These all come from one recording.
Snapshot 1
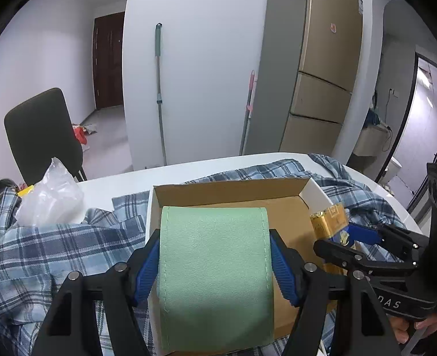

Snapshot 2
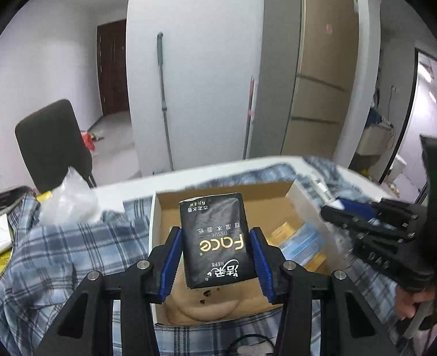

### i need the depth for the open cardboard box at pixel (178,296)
Approximately 0.152m

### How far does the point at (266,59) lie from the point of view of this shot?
Approximately 1.002m

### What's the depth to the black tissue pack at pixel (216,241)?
Approximately 0.109m

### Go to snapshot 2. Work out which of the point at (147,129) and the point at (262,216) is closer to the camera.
The point at (262,216)

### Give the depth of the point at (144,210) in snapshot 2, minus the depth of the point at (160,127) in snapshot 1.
-0.905m

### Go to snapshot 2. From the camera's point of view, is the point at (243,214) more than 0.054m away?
Yes

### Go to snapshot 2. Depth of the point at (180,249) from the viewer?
Approximately 0.103m

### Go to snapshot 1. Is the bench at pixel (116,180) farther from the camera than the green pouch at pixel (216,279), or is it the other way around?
The bench

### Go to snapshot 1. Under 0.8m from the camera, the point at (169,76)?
No

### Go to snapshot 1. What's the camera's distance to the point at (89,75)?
Approximately 2.345m

